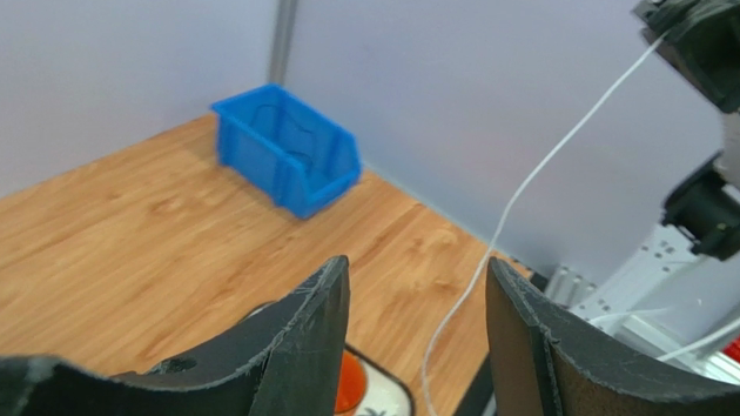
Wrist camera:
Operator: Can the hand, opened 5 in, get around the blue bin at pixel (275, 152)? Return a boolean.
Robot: false
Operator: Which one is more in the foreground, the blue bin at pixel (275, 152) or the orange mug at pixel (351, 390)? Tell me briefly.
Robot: Going with the orange mug.
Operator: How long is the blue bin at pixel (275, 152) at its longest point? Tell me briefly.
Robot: close to 10.5 in
